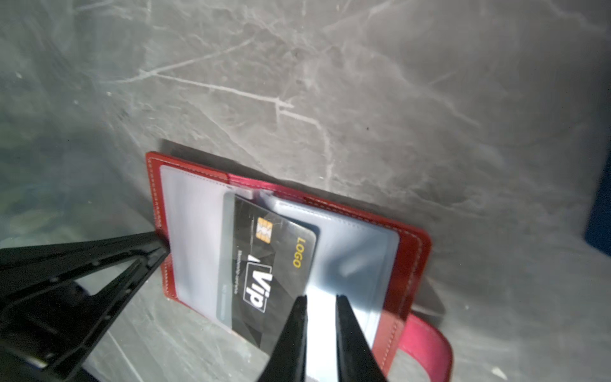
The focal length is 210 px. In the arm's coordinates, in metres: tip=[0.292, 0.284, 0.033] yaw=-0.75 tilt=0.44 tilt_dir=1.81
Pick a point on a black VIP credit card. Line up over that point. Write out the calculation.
Black VIP credit card: pixel (274, 244)
Going straight down, the gripper lands at: (326, 286)
Error right in the image ≈ -0.028 m
Error up in the image ≈ 0.016 m
Image right, in the arm's axes = (cos(yaw), sin(yaw)) = (cos(-0.75), sin(-0.75)) = (0.732, -0.682)
Image up, in the arm's axes = (-sin(yaw), cos(yaw)) = (0.682, 0.732)
Move = error right · image right + error up · image up = -0.028 · (0.732, -0.682) + 0.016 · (0.682, 0.732) = (-0.010, 0.031) m
Goal = tip + move = (0.292, 0.284) + (-0.010, 0.031) = (0.282, 0.315) m
Distance to move = √((-0.010)² + 0.031²) = 0.033 m
Lined up already (within 0.02 m)? 0.033 ≥ 0.02, so no
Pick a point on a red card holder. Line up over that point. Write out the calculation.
Red card holder: pixel (404, 332)
Going straight down, the gripper lands at: (326, 286)
Error right in the image ≈ 0.037 m
Error up in the image ≈ -0.018 m
Image right, in the arm's axes = (cos(yaw), sin(yaw)) = (cos(-0.75), sin(-0.75)) = (0.732, -0.682)
Image up, in the arm's axes = (-sin(yaw), cos(yaw)) = (0.682, 0.732)
Move = error right · image right + error up · image up = 0.037 · (0.732, -0.682) + (-0.018) · (0.682, 0.732) = (0.015, -0.038) m
Goal = tip + move = (0.292, 0.284) + (0.015, -0.038) = (0.307, 0.246) m
Distance to move = √(0.015² + (-0.038)²) = 0.041 m
Lined up already (within 0.02 m)? 0.041 ≥ 0.02, so no
